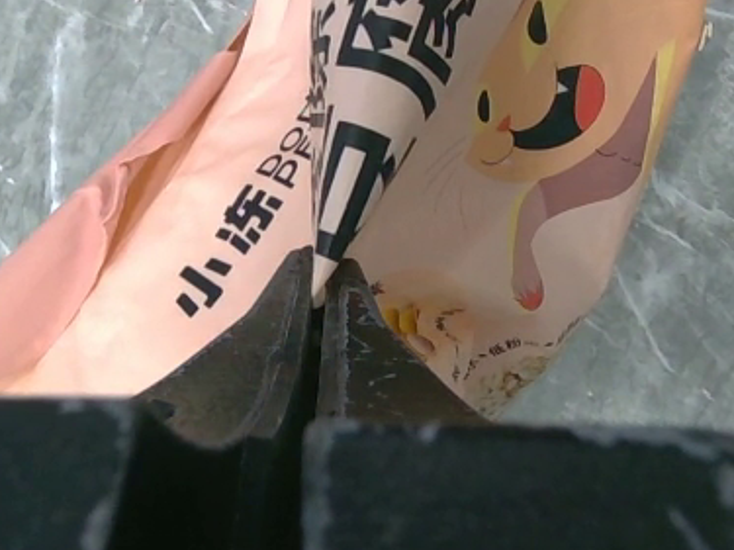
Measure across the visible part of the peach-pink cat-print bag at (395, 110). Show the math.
Physical size: about 12.0 cm
Endpoints: (254, 17), (616, 257)
Size in pixels = sqrt((616 - 254)^2 + (257 - 17)^2) = 434 px
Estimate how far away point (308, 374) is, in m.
0.092
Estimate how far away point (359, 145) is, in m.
0.122
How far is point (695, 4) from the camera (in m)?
0.210
